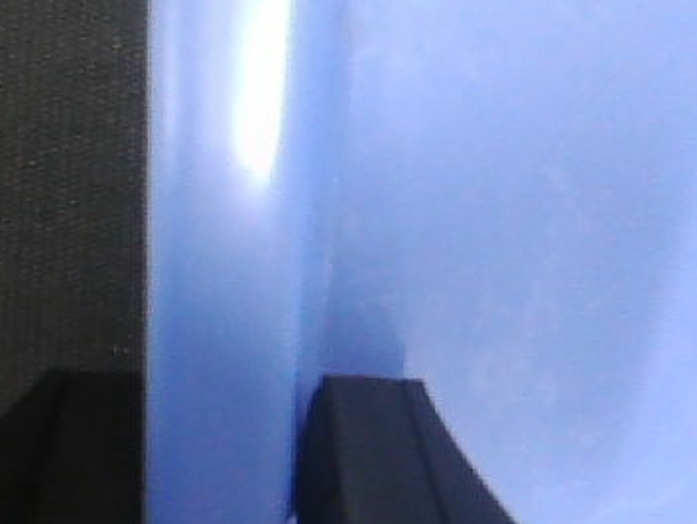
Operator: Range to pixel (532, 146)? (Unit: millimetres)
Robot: 135 millimetres
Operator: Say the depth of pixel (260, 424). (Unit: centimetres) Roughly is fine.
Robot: 10 centimetres
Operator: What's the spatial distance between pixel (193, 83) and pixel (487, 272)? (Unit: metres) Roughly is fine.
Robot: 0.06 metres
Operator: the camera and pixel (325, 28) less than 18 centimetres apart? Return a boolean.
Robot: true
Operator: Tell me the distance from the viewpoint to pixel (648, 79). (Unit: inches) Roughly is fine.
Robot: 5 inches
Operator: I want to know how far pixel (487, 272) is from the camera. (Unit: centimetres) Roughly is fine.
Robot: 14 centimetres
